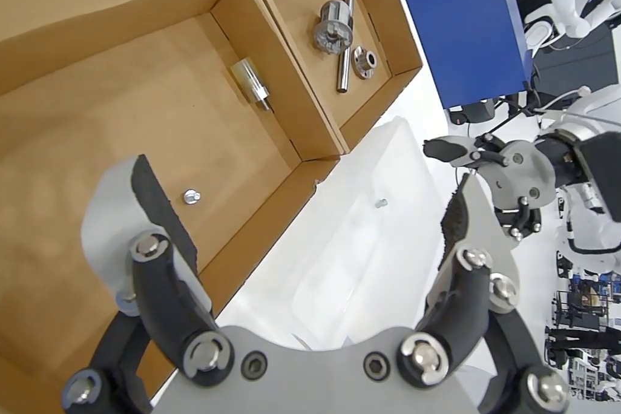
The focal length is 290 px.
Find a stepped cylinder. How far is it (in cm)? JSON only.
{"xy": [250, 82], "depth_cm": 31.0}
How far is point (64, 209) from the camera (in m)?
0.201
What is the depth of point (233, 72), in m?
0.317
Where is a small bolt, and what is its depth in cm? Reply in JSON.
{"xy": [190, 198], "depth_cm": 26.0}
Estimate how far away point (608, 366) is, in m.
4.048
